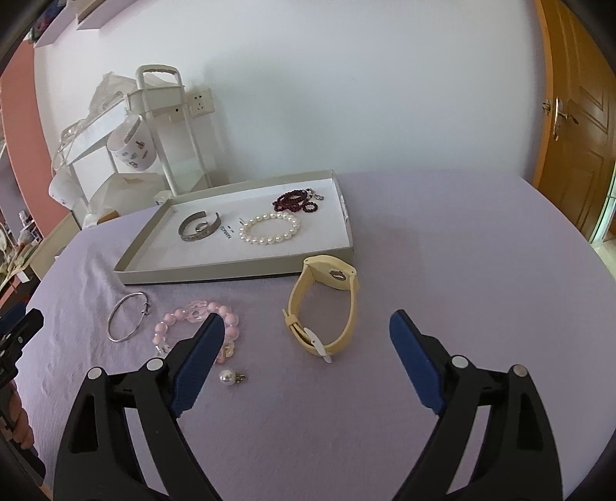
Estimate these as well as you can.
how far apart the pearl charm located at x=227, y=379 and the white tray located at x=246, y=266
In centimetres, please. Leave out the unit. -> 11
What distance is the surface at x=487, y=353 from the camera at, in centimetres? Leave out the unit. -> 13
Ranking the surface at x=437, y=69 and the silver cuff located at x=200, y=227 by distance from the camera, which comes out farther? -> surface at x=437, y=69
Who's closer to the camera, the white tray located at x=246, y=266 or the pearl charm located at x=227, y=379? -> pearl charm
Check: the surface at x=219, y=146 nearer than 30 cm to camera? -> No.
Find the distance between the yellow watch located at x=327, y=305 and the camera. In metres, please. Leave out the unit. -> 0.20
